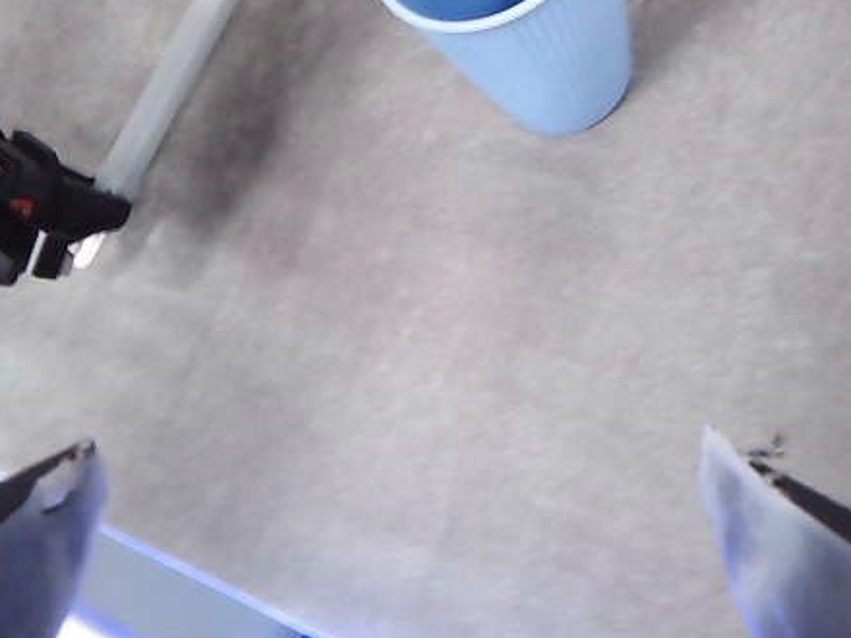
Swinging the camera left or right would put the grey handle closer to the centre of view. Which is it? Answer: left
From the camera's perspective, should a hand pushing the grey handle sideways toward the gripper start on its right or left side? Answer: left
